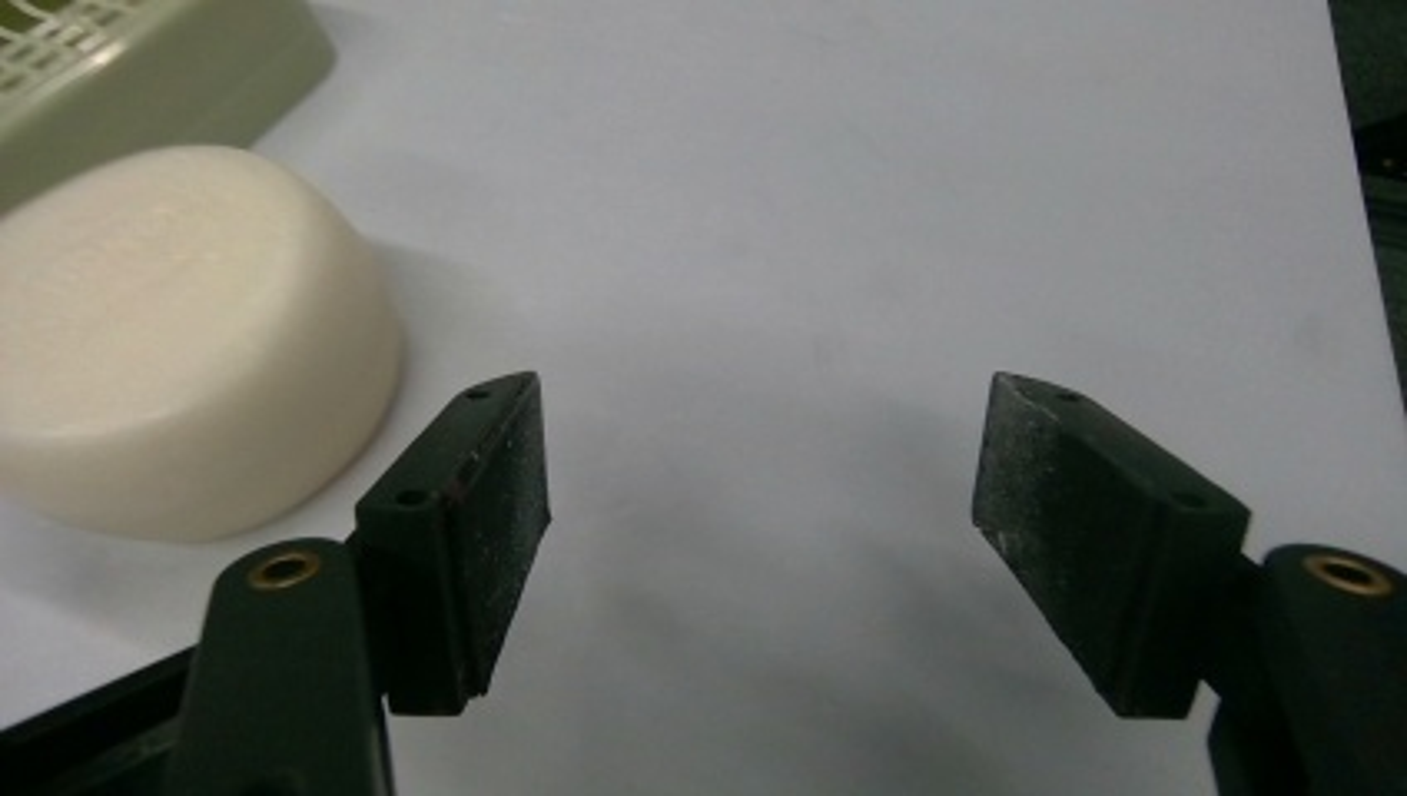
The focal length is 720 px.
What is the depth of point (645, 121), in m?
0.18
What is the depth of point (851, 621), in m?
0.11
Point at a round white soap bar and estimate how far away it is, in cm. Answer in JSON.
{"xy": [204, 333], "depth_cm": 10.4}
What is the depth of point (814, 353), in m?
0.14
